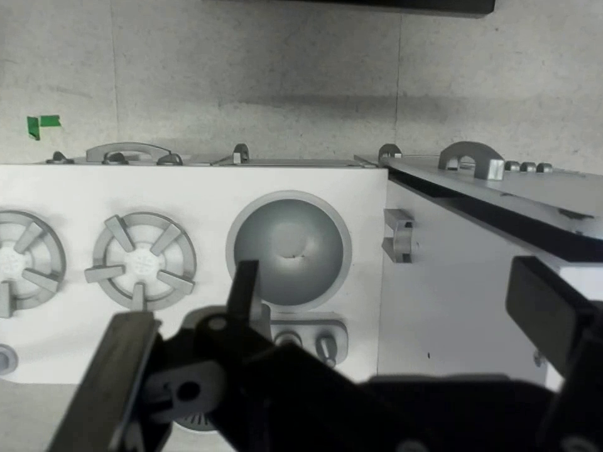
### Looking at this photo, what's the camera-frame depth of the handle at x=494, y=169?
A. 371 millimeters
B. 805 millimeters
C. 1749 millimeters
A.

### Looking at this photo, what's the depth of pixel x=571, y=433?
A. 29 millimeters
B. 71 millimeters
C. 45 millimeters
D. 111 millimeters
B.

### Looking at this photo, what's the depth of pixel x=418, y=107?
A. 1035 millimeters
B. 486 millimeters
A.

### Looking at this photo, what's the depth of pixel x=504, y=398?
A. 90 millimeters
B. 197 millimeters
A.

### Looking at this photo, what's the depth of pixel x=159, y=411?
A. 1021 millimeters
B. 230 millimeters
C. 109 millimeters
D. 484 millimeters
C.

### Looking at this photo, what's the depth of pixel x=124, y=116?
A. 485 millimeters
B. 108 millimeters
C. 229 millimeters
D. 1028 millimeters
D.

